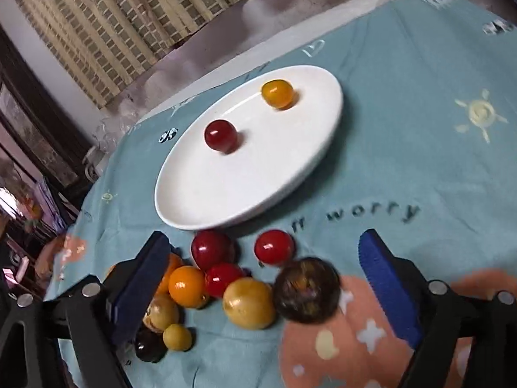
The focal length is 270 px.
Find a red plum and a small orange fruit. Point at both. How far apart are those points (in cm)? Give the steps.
Red plum: pixel (220, 135), depth ≈ 32.2 cm
Small orange fruit: pixel (277, 94), depth ≈ 32.8 cm
Difference across the image ≈ 8.7 cm
Depth difference = 32.8 - 32.2 = 0.6 cm
Distance = √(difference across the image² + depth difference²) = √(8.7² + 0.6²) = 8.7 cm
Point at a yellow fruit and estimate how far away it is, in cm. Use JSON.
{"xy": [249, 303], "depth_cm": 15.5}
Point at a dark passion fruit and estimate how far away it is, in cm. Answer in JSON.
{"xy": [306, 296], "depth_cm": 14.6}
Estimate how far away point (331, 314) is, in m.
0.145
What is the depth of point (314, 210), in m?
0.214
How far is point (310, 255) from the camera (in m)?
0.185
